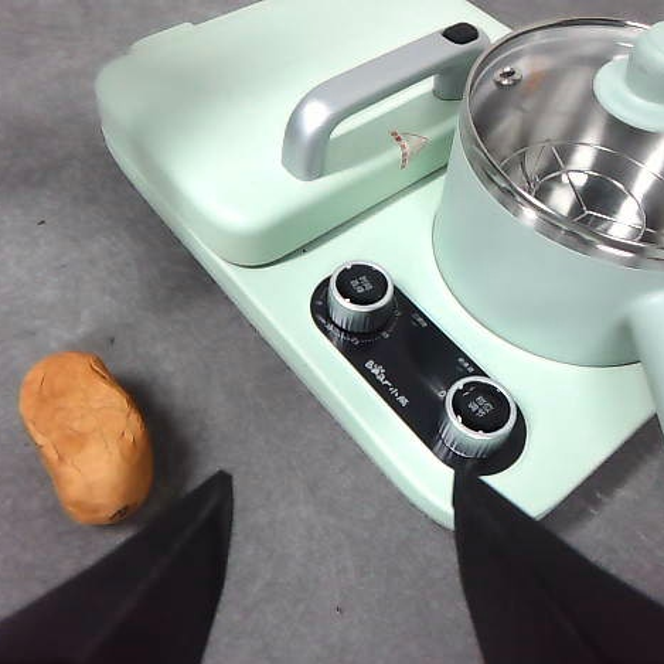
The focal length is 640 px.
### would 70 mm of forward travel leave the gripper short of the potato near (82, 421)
yes

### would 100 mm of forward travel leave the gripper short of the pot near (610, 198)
yes

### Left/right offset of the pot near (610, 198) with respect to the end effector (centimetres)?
right 15.0 cm

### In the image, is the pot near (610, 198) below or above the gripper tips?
above

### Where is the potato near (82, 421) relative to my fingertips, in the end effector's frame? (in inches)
left 4.9 in, down 3.0 in, forward 6.6 in

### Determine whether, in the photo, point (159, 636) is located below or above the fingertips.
below

